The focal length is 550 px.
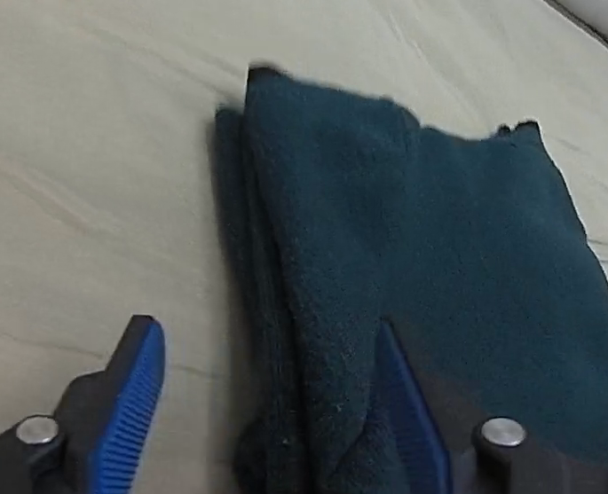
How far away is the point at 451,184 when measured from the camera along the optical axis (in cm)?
26.6

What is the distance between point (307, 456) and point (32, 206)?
11.8 centimetres

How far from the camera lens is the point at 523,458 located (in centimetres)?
7.4

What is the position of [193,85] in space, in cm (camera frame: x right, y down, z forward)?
(-4.8, -7.0, 22.7)

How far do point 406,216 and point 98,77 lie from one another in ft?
0.46

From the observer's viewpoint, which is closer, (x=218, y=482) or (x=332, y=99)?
(x=218, y=482)

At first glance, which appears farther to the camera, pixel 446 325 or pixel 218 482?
pixel 446 325

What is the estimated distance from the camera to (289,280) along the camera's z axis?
0.589 ft

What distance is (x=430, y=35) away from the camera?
38.5cm

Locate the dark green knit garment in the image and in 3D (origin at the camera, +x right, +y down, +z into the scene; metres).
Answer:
(409, 297), at (0.042, 0.021, 0.215)

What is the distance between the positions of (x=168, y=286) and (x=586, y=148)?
45.0cm

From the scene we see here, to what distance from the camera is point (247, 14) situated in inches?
10.67

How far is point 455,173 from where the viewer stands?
274mm

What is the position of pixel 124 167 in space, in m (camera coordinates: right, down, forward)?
(-0.066, -0.029, 0.191)

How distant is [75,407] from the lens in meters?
0.09

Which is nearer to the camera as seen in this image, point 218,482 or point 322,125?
point 218,482

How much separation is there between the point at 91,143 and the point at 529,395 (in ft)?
0.70

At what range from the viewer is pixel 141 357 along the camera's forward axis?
0.10m
